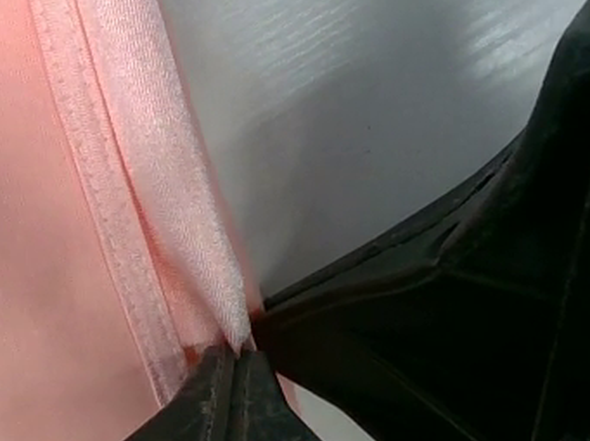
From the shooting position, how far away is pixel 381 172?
17.6cm

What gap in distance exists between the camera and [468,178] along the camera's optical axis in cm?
16.5

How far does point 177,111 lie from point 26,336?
0.065m

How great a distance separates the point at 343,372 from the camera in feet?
0.472

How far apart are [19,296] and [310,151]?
78 mm

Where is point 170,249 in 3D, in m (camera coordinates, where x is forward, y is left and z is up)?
(0.142, 0.026, -0.006)

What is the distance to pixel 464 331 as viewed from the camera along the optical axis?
11.5 centimetres

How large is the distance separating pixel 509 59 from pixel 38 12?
4.37 inches

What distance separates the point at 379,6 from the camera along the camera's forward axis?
0.165m

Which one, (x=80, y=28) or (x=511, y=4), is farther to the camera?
(x=511, y=4)

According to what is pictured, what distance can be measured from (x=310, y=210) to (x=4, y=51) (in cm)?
7.9

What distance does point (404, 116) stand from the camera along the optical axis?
0.173m

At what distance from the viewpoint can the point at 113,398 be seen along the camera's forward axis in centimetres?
15.8

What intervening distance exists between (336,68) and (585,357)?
0.312ft

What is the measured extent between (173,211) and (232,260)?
0.053 ft

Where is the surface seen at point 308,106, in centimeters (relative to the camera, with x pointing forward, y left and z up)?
(16.7, -0.3, 2.7)

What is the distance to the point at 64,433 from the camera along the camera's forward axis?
16.3 cm

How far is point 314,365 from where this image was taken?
0.150 meters

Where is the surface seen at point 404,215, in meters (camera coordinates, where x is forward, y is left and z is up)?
(0.181, -0.028, 0.001)

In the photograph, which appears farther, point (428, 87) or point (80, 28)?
point (428, 87)
